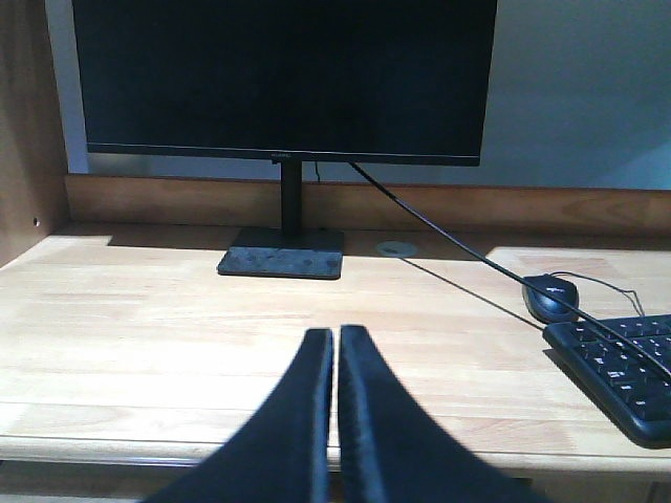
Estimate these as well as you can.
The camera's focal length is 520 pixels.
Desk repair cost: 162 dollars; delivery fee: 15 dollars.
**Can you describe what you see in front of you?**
I see a light wooden desk with a black monitor on a stand, a dark keyboard and mouse on the right, some cables, and my blurry dark gripper fingers at the bottom.

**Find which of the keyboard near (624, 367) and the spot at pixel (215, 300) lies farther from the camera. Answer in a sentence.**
The spot at pixel (215, 300) is more distant.

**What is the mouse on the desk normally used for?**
It is normally used to move a pointer and click on things on a computer screen.

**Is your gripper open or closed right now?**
My gripper looks closed or almost closed, with only a thin gap between its fingers.

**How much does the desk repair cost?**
The desk repair costs 162 dollars.

